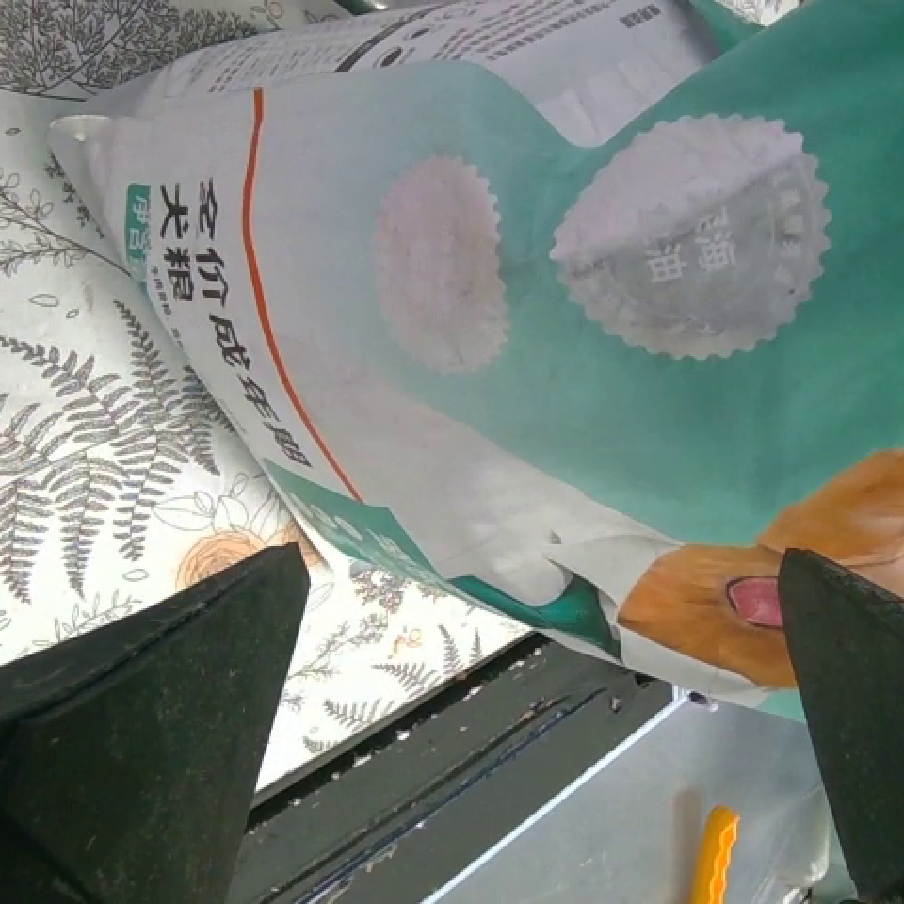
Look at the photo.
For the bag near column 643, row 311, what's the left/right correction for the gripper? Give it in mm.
17 millimeters to the right
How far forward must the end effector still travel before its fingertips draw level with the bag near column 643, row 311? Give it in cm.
2.2 centimeters
